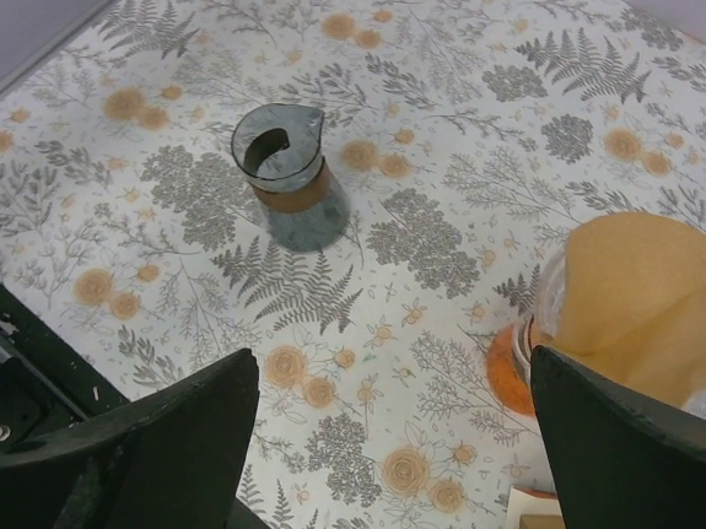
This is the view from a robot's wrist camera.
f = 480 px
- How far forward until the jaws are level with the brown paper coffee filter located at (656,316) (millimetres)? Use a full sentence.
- Looking down the gripper's axis, the fingertips are behind the brown paper coffee filter located at (656,316) by 93 millimetres.
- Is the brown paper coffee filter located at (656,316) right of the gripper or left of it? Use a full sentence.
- For alignment with the brown paper coffee filter located at (656,316), the direction of travel is right.
